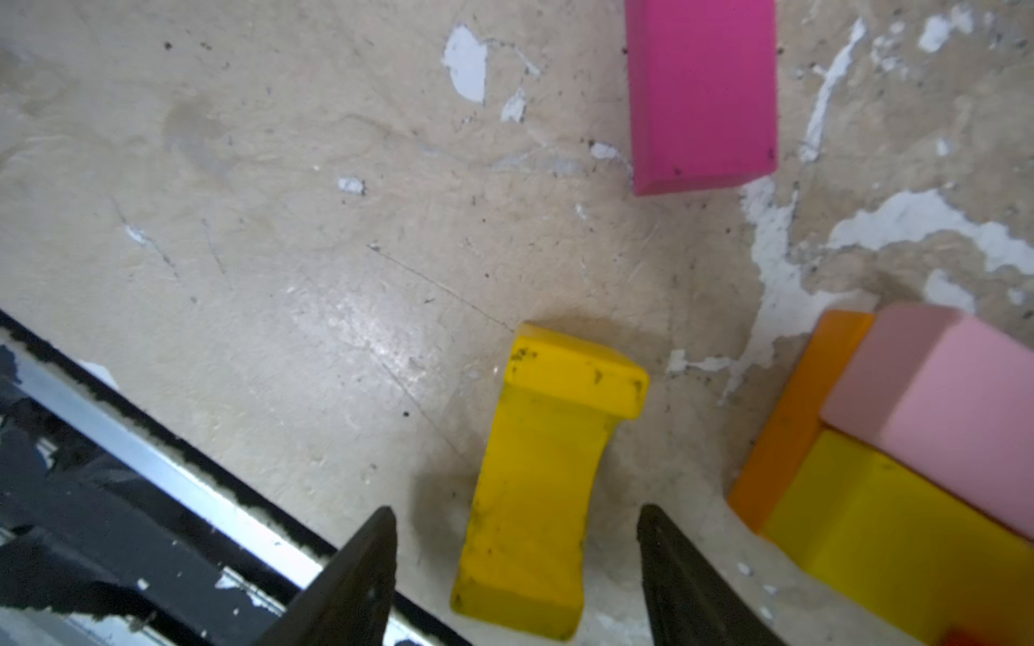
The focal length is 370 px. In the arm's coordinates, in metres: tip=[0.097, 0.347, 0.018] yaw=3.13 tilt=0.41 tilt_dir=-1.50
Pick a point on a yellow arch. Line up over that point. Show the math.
Yellow arch: at (551, 475)
Going straight down, the gripper lands at: (512, 529)
Offset right in the picture ≈ 0.010 m
Offset up in the picture ≈ 0.018 m
Picture right, in the arm's axes = (cos(yaw), sin(yaw)) = (cos(3.13), sin(3.13)) = (-1.000, 0.012)
Picture up, in the arm's axes = (-sin(yaw), cos(yaw)) = (-0.012, -1.000)
Move = offset right * picture right + offset up * picture up = 0.010 * (-1.000, 0.012) + 0.018 * (-0.012, -1.000) = (-0.010, -0.018) m
New position = tip + move = (0.097, 0.347) + (-0.010, -0.018) = (0.087, 0.329) m
Distance to move = sqrt((-0.010)^2 + (-0.018)^2) = 0.021 m
Lined up to begin with (within 0.02 m)? 0.021 >= 0.02, so no
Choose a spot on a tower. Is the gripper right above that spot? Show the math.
Tower: at (895, 447)
Going straight down, the gripper lands at: (512, 529)
Offset right in the picture ≈ 0.077 m
Offset up in the picture ≈ 0.029 m
Picture right, in the arm's axes = (cos(yaw), sin(yaw)) = (cos(3.13), sin(3.13)) = (-1.000, 0.012)
Picture up, in the arm's axes = (-sin(yaw), cos(yaw)) = (-0.012, -1.000)
Move = offset right * picture right + offset up * picture up = 0.077 * (-1.000, 0.012) + 0.029 * (-0.012, -1.000) = (-0.077, -0.028) m
New position = tip + move = (0.097, 0.347) + (-0.077, -0.028) = (0.020, 0.319) m
Distance to move = sqrt((-0.077)^2 + (-0.028)^2) = 0.082 m
Lined up (within 0.02 m)? 0.082 >= 0.02, so no
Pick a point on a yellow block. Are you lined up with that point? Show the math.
Yellow block: at (895, 532)
Going straight down, the gripper lands at: (512, 529)
Offset right in the picture ≈ 0.078 m
Offset up in the picture ≈ 0.013 m
Picture right, in the arm's axes = (cos(yaw), sin(yaw)) = (cos(3.13), sin(3.13)) = (-1.000, 0.012)
Picture up, in the arm's axes = (-sin(yaw), cos(yaw)) = (-0.012, -1.000)
Move = offset right * picture right + offset up * picture up = 0.078 * (-1.000, 0.012) + 0.013 * (-0.012, -1.000) = (-0.078, -0.012) m
New position = tip + move = (0.097, 0.347) + (-0.078, -0.012) = (0.019, 0.335) m
Distance to move = sqrt((-0.078)^2 + (-0.012)^2) = 0.079 m
Lined up (within 0.02 m)? 0.079 >= 0.02, so no
